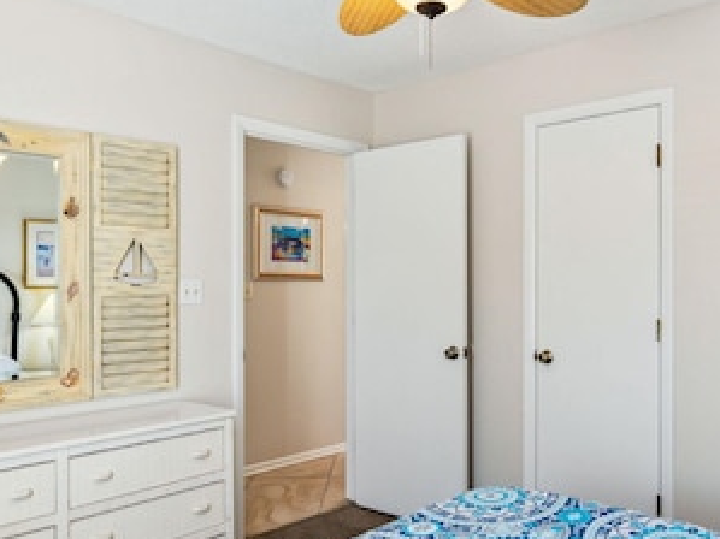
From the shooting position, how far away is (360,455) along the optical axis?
12.7ft

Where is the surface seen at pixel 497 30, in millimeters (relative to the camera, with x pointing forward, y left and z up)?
(3000, -615, 1048)

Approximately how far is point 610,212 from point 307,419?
9.17ft

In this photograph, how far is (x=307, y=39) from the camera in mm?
3166

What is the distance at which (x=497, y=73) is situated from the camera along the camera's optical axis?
11.2 ft

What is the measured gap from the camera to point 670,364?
2.68 metres

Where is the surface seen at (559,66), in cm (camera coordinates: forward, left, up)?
(313, -94, 94)

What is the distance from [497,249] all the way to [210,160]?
142 centimetres

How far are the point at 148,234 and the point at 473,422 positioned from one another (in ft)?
5.86

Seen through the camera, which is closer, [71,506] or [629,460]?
[71,506]

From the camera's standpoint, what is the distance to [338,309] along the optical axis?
16.8 ft

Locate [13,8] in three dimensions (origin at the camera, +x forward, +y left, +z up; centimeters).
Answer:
(272, 125, 95)

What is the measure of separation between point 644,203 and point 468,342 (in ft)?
3.67

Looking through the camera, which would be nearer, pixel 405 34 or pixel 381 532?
pixel 381 532

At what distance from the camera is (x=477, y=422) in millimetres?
3414

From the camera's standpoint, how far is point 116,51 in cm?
298

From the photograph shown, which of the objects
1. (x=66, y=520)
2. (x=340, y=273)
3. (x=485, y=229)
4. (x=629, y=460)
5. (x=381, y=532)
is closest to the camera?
(x=381, y=532)

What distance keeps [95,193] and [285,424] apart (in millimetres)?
2376

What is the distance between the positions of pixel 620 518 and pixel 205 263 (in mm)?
2124

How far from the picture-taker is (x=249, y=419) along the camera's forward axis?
452cm

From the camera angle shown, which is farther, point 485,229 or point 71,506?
point 485,229

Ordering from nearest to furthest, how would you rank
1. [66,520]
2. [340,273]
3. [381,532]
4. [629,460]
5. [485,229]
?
[381,532], [66,520], [629,460], [485,229], [340,273]

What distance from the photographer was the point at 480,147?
3453mm
